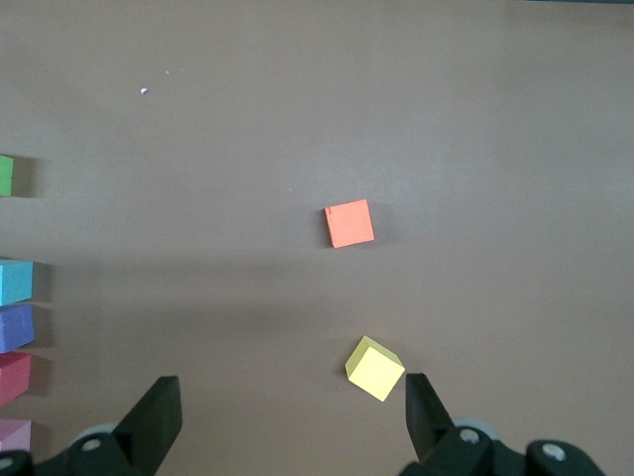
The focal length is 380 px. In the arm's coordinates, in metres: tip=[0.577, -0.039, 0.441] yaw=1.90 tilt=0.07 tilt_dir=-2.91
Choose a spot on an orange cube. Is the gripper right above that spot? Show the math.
Orange cube: pixel (349, 218)
Where the gripper would land: (308, 263)
Offset right in the image ≈ 0.061 m
Offset up in the image ≈ 0.070 m
Image right, in the arm's axes = (cos(yaw), sin(yaw)) = (cos(1.90), sin(1.90)) = (-0.323, 0.946)
Image up, in the arm's axes = (-sin(yaw), cos(yaw)) = (-0.946, -0.323)
Move = offset right * image right + offset up * image up = 0.061 * (-0.323, 0.946) + 0.070 * (-0.946, -0.323) = (-0.086, 0.035) m
Goal = tip + move = (0.577, -0.039) + (-0.086, 0.035) = (0.491, -0.004) m
Length of the move = sqrt((-0.086)^2 + 0.035^2) = 0.093 m
Lined up (within 0.02 m)? 0.093 >= 0.02, so no
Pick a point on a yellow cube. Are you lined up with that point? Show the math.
Yellow cube: pixel (374, 369)
Where the gripper would land: (308, 263)
Offset right in the image ≈ 0.096 m
Offset up in the image ≈ -0.151 m
Image right, in the arm's axes = (cos(yaw), sin(yaw)) = (cos(1.90), sin(1.90)) = (-0.323, 0.946)
Image up, in the arm's axes = (-sin(yaw), cos(yaw)) = (-0.946, -0.323)
Move = offset right * image right + offset up * image up = 0.096 * (-0.323, 0.946) + (-0.151) * (-0.946, -0.323) = (0.112, 0.140) m
Goal = tip + move = (0.577, -0.039) + (0.112, 0.140) = (0.689, 0.101) m
Length of the move = sqrt(0.112^2 + 0.140^2) = 0.179 m
Lined up (within 0.02 m)? 0.179 >= 0.02, so no
